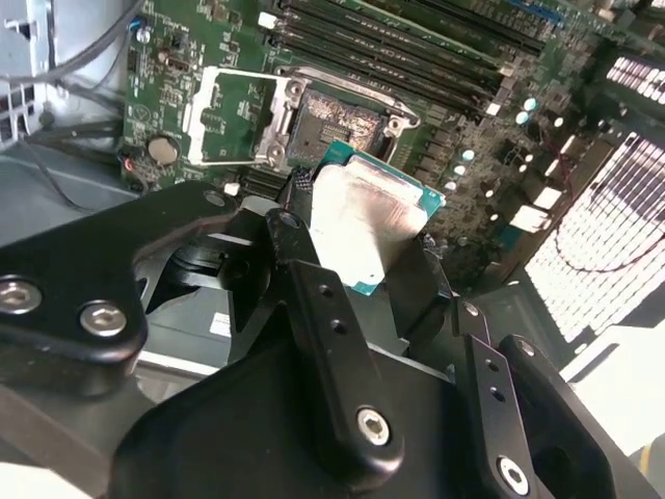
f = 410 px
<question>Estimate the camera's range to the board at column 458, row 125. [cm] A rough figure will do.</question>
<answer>28 cm.</answer>
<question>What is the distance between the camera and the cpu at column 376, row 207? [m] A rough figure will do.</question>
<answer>0.14 m.</answer>
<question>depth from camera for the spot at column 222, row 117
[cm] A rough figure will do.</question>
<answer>28 cm.</answer>
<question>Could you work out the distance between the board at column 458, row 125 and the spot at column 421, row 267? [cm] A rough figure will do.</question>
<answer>18 cm.</answer>
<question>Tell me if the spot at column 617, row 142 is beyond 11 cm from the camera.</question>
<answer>Yep.</answer>
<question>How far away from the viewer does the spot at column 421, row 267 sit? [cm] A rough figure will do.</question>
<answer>14 cm.</answer>
